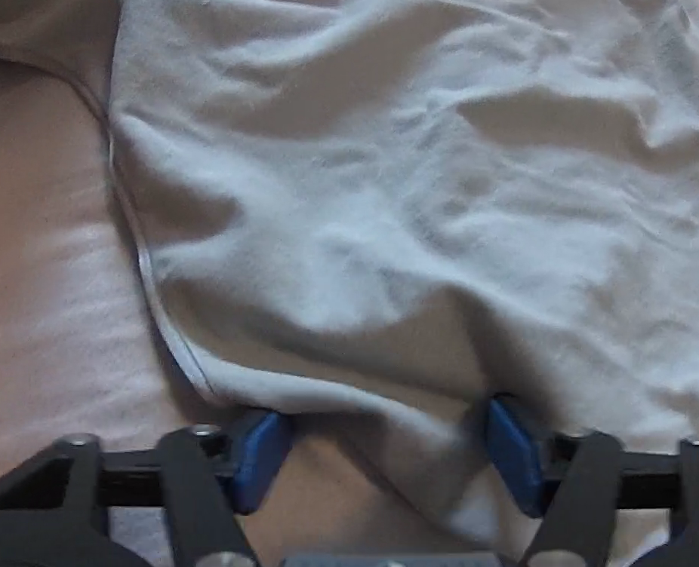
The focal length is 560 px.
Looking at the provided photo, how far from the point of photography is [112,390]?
0.498 ft

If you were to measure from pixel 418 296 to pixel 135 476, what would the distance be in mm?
88

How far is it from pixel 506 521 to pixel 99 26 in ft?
0.702

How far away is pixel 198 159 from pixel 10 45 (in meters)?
0.096

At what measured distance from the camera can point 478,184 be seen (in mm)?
188

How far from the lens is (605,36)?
0.864ft

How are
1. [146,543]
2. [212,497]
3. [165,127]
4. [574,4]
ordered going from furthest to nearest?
[574,4]
[165,127]
[146,543]
[212,497]

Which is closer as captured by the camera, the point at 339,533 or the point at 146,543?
the point at 146,543

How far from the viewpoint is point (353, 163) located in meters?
0.188

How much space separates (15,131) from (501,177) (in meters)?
0.177

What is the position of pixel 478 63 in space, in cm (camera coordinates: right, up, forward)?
(5.1, 9.0, 21.4)

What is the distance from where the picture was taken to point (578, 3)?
0.877ft

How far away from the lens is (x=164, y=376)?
0.512 feet

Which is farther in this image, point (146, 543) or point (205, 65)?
point (205, 65)

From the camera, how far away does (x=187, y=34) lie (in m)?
0.183

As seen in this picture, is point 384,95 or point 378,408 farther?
point 384,95

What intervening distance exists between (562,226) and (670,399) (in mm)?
74

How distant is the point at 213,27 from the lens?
0.615ft

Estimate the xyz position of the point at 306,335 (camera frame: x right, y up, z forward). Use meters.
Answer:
(-0.010, -0.012, 0.136)

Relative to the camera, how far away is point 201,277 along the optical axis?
0.148 m

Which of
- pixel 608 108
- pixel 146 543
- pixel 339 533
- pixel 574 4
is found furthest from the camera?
pixel 574 4

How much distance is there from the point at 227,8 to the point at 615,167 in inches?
6.82

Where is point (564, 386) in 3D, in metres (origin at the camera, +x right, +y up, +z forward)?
(0.060, -0.029, 0.149)
